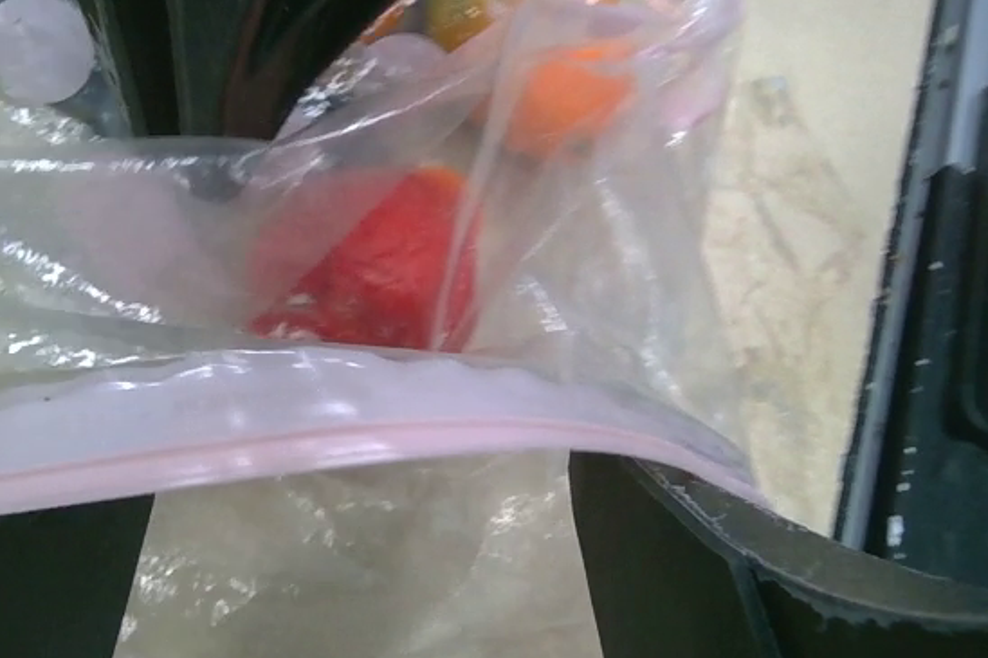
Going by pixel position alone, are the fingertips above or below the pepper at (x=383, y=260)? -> Below
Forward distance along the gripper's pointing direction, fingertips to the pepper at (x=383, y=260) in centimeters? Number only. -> 6.0
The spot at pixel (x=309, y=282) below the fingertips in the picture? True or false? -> False
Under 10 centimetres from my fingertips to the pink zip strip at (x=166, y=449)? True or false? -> True
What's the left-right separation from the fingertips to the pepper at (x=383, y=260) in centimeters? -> right 0.3
